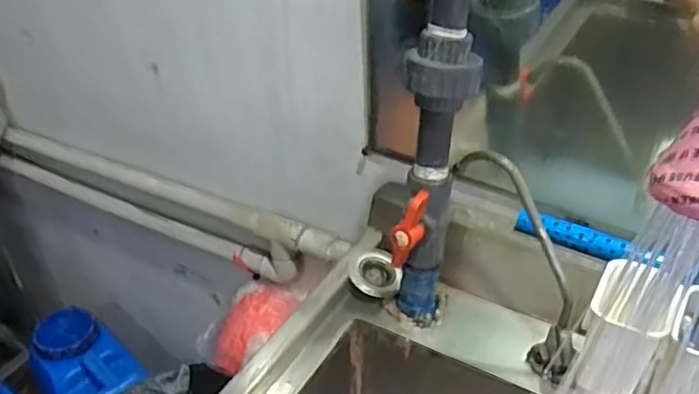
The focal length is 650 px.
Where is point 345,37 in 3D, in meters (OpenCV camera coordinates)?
(-0.002, -0.175, 0.756)

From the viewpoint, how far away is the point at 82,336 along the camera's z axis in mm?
1247

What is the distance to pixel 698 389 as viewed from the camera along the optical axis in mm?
583

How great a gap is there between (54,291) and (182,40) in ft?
2.79

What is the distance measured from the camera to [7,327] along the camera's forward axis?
1584 mm

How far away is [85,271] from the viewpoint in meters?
1.44

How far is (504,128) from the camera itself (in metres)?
0.82

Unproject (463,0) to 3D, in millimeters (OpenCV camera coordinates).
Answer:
(101, -167, 584)

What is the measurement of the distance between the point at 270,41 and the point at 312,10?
0.09 m

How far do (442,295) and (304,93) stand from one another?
1.011 ft

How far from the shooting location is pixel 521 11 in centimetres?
69.5

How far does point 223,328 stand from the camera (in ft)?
3.41

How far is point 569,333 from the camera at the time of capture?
641 mm

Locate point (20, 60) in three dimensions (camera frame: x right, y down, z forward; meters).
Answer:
(-0.532, -0.214, 1.117)

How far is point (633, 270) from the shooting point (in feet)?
1.97

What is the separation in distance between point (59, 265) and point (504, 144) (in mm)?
1055

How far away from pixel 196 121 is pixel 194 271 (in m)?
0.36

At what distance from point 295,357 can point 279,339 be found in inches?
1.17
